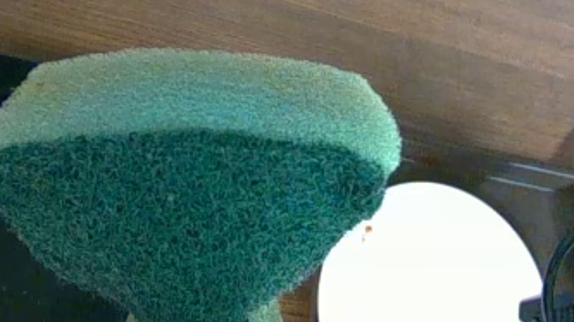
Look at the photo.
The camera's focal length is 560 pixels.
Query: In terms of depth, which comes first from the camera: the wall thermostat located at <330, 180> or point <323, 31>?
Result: not in this picture
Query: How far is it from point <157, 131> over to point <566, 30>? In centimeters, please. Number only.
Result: 59.8
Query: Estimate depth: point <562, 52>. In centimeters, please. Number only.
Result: 56.5
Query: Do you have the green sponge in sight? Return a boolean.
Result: true
